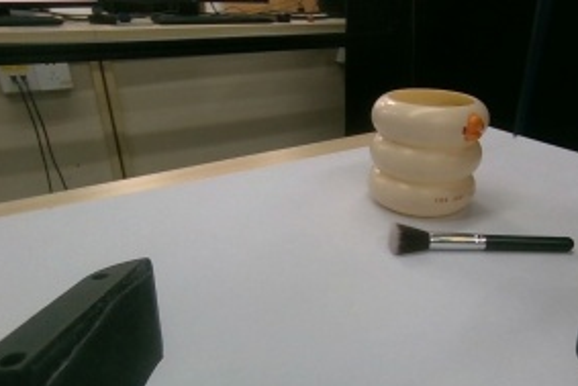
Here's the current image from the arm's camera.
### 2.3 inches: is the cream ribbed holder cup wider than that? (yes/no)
yes

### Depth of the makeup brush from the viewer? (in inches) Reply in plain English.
About 13.7 inches.

